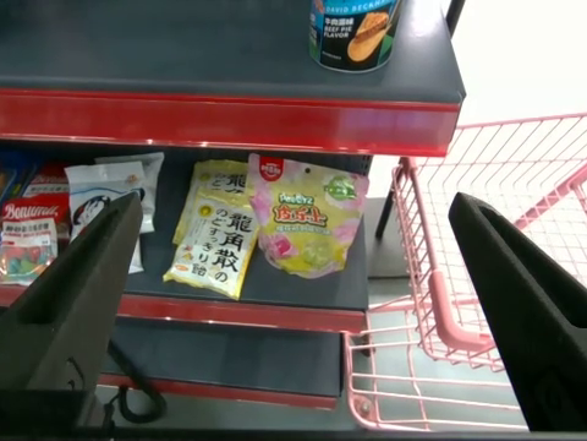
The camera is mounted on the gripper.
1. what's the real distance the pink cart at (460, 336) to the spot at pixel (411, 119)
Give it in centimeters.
My estimate is 23.2 centimetres.
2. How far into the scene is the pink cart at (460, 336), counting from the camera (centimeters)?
Roughly 40.9 centimetres.
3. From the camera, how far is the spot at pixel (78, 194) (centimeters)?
Roughly 69.6 centimetres from the viewpoint.
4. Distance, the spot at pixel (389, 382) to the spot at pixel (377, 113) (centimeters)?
Approximately 88.8 centimetres.
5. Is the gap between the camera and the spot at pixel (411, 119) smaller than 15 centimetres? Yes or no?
No.
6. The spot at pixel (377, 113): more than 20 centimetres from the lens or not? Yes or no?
Yes.
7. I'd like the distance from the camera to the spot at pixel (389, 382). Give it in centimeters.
Maybe 102.0 centimetres.
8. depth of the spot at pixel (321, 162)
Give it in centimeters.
The spot at pixel (321, 162) sits about 57.9 centimetres away.
